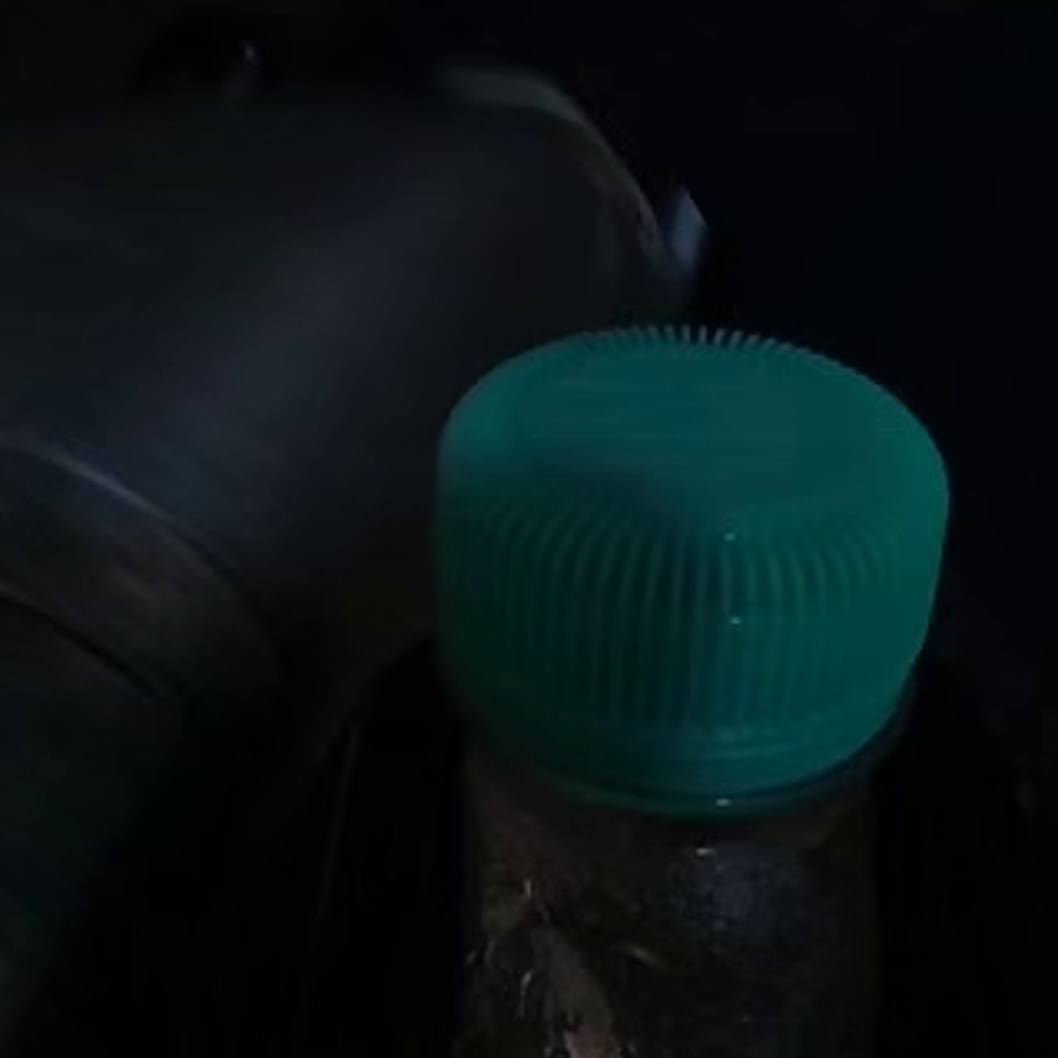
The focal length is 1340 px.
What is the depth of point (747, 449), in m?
0.076
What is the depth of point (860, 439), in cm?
7.8
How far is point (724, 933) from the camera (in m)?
0.082
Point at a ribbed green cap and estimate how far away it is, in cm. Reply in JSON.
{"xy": [691, 555], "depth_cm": 7.1}
